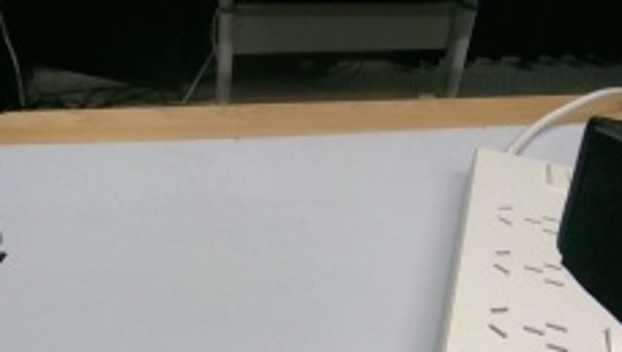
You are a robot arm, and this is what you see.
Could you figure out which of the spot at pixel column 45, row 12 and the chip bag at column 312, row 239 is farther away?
No chip bag in this image

